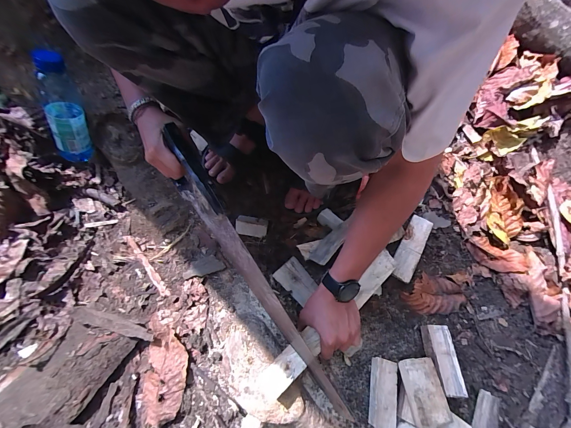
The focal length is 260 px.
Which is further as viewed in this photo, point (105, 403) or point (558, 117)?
point (558, 117)

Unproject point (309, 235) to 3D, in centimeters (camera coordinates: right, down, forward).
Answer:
(5.3, 4.9, 58.8)

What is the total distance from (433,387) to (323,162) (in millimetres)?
468

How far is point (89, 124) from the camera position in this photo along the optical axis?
56.6 cm

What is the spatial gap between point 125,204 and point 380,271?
1.849ft

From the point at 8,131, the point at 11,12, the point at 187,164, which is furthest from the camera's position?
the point at 8,131

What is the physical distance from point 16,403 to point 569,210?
1189mm

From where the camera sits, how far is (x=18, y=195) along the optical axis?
0.54m

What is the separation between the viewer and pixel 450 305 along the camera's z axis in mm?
549

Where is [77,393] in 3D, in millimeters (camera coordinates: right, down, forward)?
(-372, 321, 469)

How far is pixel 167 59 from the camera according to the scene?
0.30 m

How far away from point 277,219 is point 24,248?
0.53 meters

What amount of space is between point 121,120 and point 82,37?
1.110 ft

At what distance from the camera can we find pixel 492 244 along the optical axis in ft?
2.04

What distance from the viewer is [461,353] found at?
20.57 inches

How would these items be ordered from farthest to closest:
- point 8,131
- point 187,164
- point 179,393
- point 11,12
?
point 8,131 → point 11,12 → point 179,393 → point 187,164

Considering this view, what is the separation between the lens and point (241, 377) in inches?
17.26

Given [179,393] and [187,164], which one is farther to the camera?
[179,393]

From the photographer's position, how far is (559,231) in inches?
23.18

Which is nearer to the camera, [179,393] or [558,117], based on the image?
[179,393]

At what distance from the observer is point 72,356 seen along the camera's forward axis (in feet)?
1.59

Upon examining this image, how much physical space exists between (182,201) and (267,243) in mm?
211

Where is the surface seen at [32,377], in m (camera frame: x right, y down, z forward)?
(-0.460, 0.297, 0.475)
